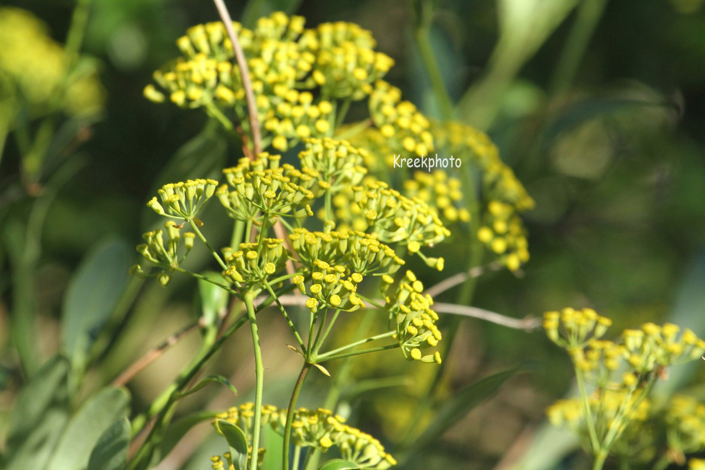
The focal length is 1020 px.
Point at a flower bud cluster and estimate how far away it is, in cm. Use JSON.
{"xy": [345, 251], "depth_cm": 28.5}
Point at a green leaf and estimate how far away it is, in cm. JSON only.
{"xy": [94, 296], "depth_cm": 41.3}
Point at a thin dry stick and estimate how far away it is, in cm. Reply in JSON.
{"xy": [452, 310], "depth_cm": 37.3}
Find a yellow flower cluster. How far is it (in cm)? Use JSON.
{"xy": [273, 73], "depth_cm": 34.0}
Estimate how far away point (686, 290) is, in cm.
44.4
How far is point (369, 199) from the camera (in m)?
0.310
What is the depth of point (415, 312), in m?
0.284
